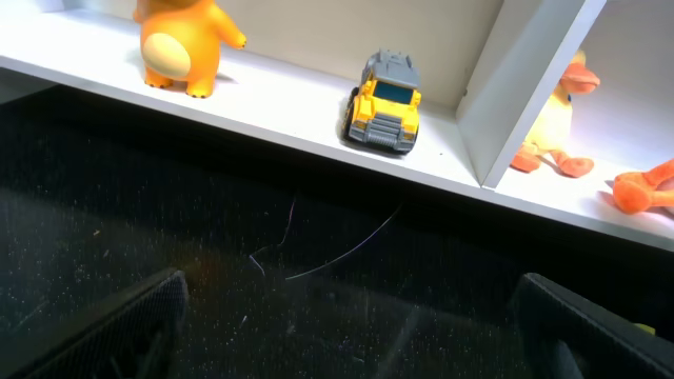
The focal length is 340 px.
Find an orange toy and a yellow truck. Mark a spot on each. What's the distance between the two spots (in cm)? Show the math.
Orange toy: at (187, 25), depth: about 28.6 cm
Yellow truck: at (382, 112), depth: about 27.8 cm
Difference across the image: about 17.9 cm
Depth difference = 28.6 - 27.8 = 0.8 cm
Distance = sqrt(difference across the image^2 + depth difference^2) = sqrt(17.9^2 + 0.8^2) = 17.9 cm
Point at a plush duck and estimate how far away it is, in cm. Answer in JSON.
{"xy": [551, 130], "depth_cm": 33.6}
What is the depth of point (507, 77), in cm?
31.0
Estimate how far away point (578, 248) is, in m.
0.41
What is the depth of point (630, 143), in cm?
39.0
